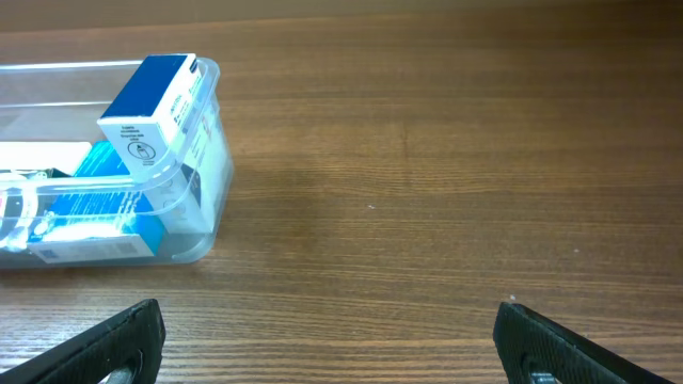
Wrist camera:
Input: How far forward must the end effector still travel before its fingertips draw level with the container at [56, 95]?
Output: Approx. 20.4 cm
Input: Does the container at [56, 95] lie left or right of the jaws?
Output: Left
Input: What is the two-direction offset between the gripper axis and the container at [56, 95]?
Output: Left: 22.5 cm, up: 2.7 cm
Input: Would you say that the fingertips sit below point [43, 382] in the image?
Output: No
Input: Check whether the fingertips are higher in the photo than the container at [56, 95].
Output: No
